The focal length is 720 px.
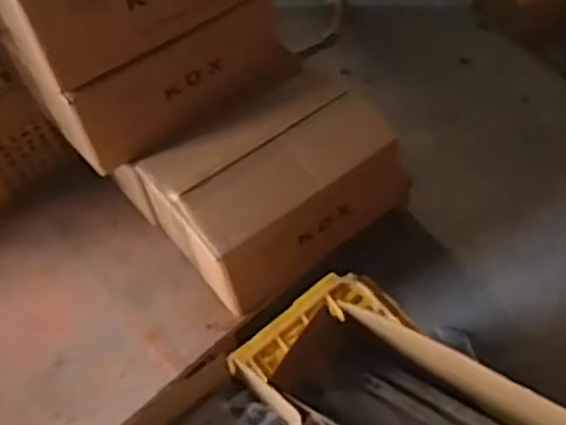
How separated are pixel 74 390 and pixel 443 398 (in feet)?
1.94

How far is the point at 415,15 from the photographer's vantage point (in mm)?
1697

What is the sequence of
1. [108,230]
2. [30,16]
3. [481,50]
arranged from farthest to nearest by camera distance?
[481,50] > [108,230] > [30,16]

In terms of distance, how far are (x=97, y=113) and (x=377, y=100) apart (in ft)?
2.18

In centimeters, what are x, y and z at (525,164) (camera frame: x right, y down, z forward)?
(48.2, -9.3, 137.6)

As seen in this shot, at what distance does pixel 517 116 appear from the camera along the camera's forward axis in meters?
1.44

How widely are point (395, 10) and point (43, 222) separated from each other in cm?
91.8

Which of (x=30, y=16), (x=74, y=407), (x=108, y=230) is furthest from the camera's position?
(x=108, y=230)

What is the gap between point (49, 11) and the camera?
860 mm

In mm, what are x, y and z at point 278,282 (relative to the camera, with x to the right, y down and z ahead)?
(0, 103, 1141)

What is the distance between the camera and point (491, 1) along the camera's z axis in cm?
161.5

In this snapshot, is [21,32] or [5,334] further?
[5,334]

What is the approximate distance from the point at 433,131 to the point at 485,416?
814 millimetres

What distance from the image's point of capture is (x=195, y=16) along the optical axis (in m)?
1.03

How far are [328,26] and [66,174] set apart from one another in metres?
0.66

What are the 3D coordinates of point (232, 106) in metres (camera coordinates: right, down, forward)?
(-0.074, -0.167, 1.152)

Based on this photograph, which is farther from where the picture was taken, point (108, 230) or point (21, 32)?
point (108, 230)

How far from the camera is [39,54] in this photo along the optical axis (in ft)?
3.00

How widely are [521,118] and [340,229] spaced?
53.4cm

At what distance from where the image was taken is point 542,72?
59.97 inches

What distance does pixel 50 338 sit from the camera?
3.884 feet

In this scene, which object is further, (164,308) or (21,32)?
(164,308)

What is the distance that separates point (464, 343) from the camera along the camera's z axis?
3.963 ft
